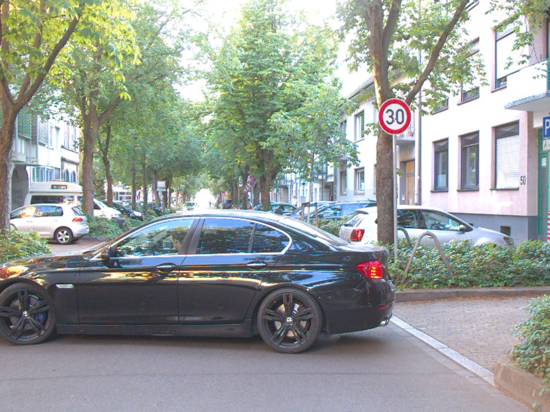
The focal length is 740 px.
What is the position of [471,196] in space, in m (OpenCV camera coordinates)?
(6.85, -0.31, 25.46)

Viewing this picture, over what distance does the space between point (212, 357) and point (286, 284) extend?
1024 mm

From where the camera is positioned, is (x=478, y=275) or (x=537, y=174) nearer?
(x=478, y=275)

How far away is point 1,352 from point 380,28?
7685mm

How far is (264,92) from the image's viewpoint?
35.3 m

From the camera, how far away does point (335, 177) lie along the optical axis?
52.6 metres

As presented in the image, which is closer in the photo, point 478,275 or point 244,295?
point 244,295

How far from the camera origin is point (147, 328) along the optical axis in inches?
309

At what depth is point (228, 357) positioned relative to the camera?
7527 millimetres

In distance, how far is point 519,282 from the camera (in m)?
12.3

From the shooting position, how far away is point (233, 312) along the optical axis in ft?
25.3

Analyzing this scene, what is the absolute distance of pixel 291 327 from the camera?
7.63m

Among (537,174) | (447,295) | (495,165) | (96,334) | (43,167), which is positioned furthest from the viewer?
(43,167)

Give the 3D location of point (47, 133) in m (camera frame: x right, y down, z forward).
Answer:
(-13.69, -4.18, 44.95)

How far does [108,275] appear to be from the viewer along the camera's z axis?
791cm

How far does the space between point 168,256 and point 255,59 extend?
27.8 meters

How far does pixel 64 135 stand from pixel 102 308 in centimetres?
5028

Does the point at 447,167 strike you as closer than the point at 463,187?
No

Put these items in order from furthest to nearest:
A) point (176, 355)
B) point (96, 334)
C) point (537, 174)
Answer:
point (537, 174) → point (96, 334) → point (176, 355)

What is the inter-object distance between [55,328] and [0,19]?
10.3 meters

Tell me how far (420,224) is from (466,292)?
375 cm

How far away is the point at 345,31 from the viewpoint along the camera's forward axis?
1427cm

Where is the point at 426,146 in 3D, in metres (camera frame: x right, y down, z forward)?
(6.36, -2.40, 30.64)
